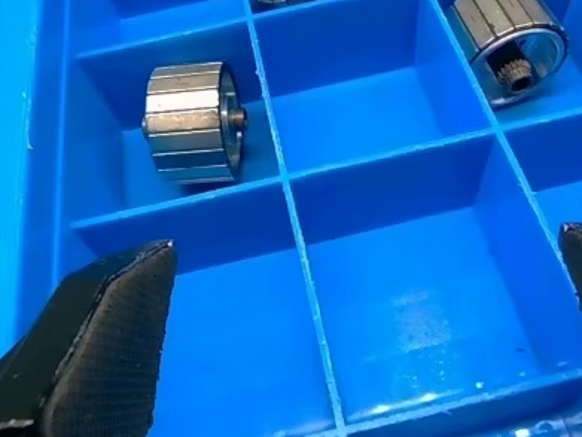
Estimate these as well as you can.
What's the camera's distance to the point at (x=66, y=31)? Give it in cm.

15.7cm

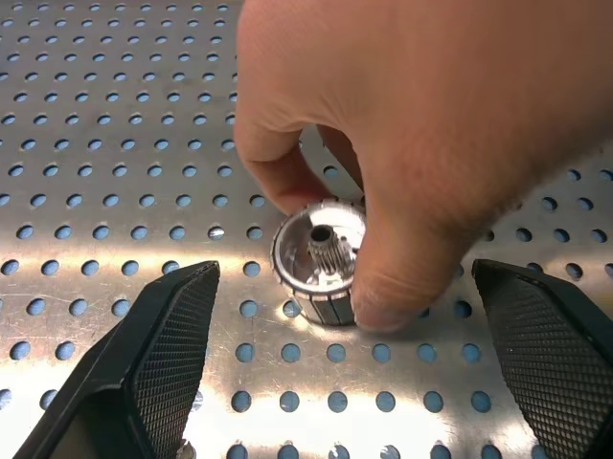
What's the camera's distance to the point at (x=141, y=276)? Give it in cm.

15.6cm

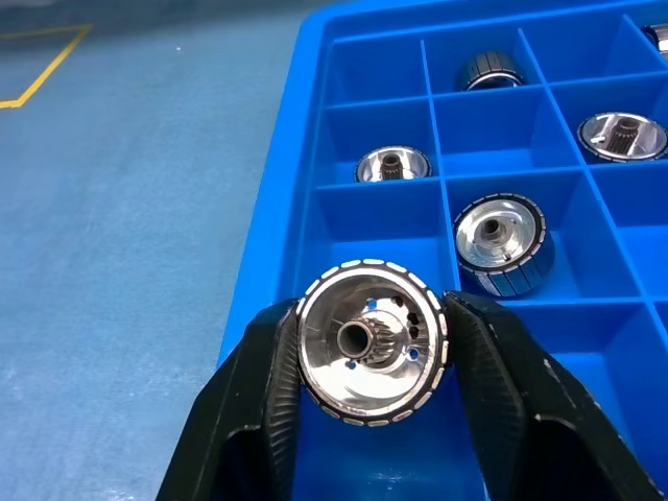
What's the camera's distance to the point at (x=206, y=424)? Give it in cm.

6.4cm

